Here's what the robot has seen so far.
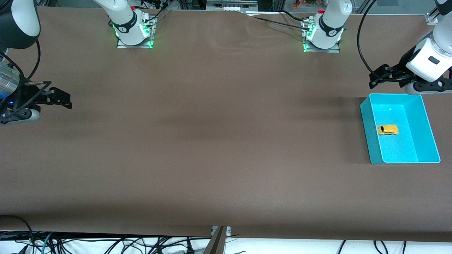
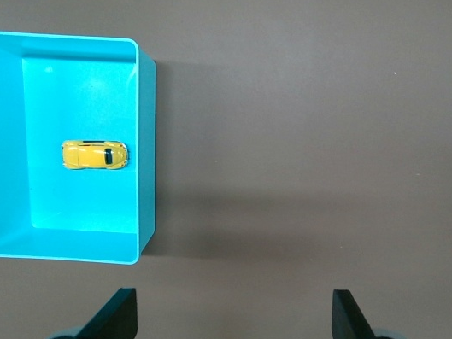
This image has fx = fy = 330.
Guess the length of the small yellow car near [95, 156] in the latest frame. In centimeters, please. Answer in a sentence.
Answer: The estimate for the length of the small yellow car near [95, 156] in the latest frame is 10.4 centimeters.
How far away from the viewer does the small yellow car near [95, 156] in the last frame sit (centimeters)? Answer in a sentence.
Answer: The small yellow car near [95, 156] in the last frame appears at a camera distance of 53.2 centimeters.
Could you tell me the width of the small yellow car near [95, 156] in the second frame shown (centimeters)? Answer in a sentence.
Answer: To fit around the small yellow car near [95, 156] in the second frame shown, the fingers should spread 4.3 centimeters.
